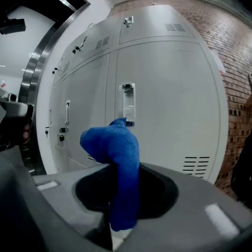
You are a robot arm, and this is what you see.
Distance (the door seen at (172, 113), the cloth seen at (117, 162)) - 143 mm.
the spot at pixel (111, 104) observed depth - 199 mm.
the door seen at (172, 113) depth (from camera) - 144 mm.
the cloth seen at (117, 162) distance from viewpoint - 88 mm.
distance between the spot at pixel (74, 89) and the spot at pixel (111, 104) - 222 mm.
